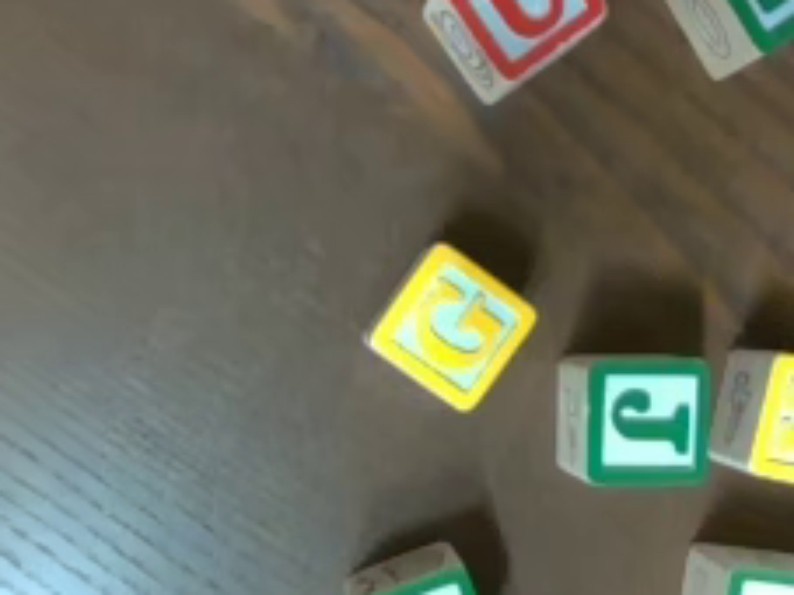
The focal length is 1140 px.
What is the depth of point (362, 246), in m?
0.295
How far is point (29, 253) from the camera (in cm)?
29.2
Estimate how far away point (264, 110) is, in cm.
29.0
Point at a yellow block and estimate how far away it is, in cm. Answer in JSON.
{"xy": [452, 327], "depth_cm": 26.8}
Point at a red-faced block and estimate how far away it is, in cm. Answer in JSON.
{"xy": [515, 5], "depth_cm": 26.1}
